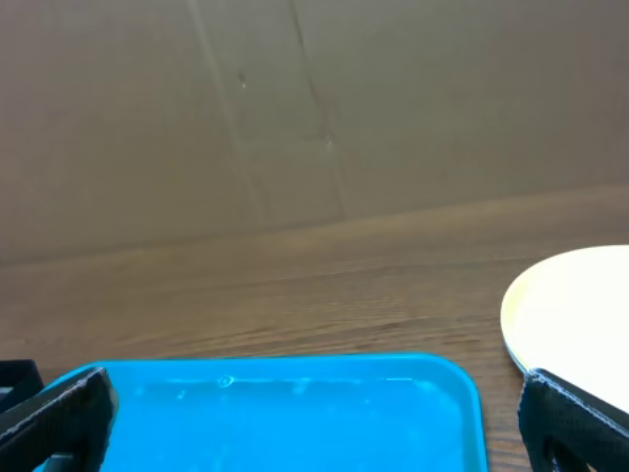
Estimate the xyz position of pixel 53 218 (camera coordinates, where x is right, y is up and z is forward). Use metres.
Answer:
(-0.510, 0.035, 0.824)

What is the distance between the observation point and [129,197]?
0.751 m

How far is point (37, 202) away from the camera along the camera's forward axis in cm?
81.4

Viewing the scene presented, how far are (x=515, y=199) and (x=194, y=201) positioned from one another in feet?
1.625

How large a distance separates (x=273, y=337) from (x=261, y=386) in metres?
0.070

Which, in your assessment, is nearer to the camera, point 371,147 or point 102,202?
point 371,147

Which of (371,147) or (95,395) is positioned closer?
(95,395)

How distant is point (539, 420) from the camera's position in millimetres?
87

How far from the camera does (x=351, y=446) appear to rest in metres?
0.292

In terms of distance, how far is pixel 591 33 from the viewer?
18.78 inches

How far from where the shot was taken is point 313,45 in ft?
1.837

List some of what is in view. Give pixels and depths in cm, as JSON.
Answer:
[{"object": "cardboard wall", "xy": [294, 119], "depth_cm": 61.1}]

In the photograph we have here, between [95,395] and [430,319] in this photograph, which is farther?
[430,319]

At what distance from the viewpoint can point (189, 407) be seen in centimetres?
37.1

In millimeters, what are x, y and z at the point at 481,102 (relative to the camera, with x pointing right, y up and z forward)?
(213, 169, 538)

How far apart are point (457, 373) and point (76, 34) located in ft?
2.299

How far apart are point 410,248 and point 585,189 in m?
0.241

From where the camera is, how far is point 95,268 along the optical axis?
0.755 meters
